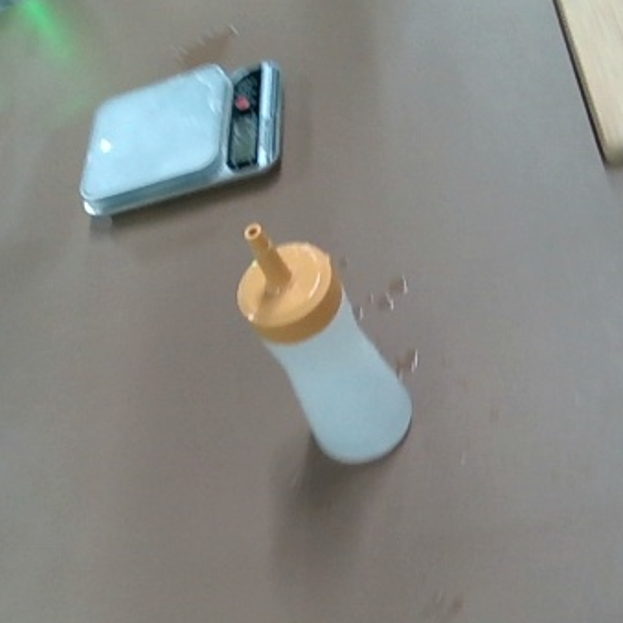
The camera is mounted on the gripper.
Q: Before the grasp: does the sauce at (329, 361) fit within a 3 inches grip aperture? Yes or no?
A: yes
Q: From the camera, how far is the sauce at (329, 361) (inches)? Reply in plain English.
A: Looking through the camera, the sauce at (329, 361) is about 15.4 inches away.
